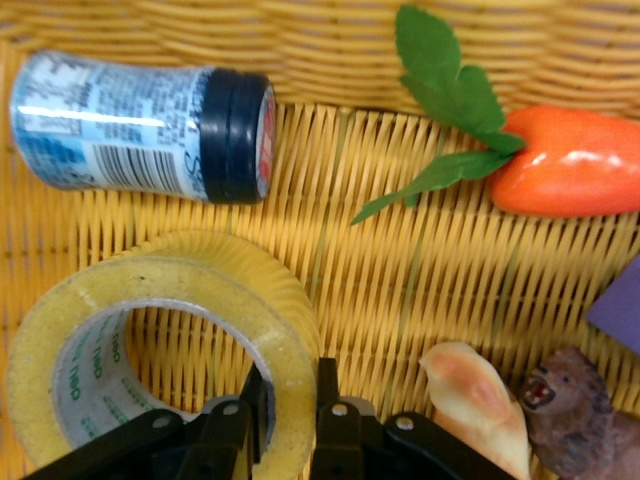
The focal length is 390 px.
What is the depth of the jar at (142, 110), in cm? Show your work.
Real size ≈ 4.3 cm
Edges: (135, 190), (147, 67)
Size in pixels = √((147 − 135)² + (190 − 67)²) = 124 px
Distance = focal length × real size ÷ size in pixels = 390 × 4.3 ÷ 124 = 13.5 cm
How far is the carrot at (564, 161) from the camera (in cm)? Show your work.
Real size ≈ 4.0 cm
Edges: (564, 109), (564, 216)
Size in pixels = 216 − 109 = 107 px
Distance = focal length × real size ÷ size in pixels = 390 × 4.0 ÷ 107 = 14.6 cm
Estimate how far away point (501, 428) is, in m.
0.157
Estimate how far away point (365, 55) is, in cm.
13.8
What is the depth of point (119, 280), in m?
0.116
